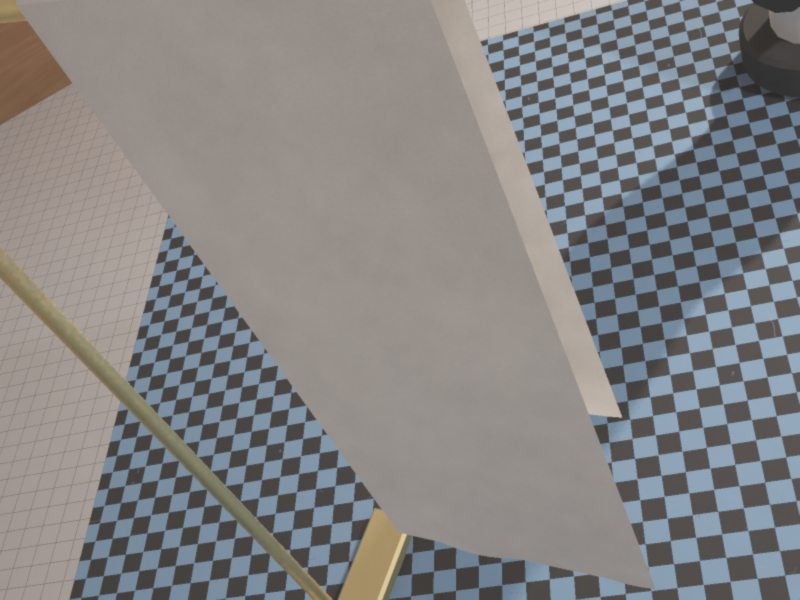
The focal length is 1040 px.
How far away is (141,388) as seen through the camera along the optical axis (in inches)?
33.93

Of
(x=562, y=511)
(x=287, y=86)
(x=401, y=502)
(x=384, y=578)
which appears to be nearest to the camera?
(x=287, y=86)

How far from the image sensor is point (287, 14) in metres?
0.229

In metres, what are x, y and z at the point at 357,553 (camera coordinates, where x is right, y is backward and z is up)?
(-0.027, -0.674, -0.164)

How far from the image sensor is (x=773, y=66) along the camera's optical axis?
2.602 ft

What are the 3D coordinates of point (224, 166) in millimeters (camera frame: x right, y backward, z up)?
(-47, -282, 36)

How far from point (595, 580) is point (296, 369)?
1.079 ft

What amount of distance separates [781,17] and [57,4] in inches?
26.19

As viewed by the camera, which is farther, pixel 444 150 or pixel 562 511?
pixel 562 511

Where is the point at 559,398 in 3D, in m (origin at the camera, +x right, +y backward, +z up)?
(0.048, -0.314, -0.030)

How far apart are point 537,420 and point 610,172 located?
532mm

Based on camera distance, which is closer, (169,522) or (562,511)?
(562,511)

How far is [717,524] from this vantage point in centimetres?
61.4

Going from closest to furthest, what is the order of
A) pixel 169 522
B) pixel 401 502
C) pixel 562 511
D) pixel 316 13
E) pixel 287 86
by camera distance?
pixel 316 13
pixel 287 86
pixel 562 511
pixel 401 502
pixel 169 522

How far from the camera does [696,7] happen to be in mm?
919

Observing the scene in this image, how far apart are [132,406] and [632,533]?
0.225 metres

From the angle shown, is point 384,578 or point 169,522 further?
point 169,522

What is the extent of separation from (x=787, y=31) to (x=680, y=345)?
0.273 metres

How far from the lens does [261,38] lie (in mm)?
238

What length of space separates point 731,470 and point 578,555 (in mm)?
267

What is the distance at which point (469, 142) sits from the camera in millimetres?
240

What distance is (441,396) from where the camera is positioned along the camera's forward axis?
339 millimetres

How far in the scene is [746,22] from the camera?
2.722 feet
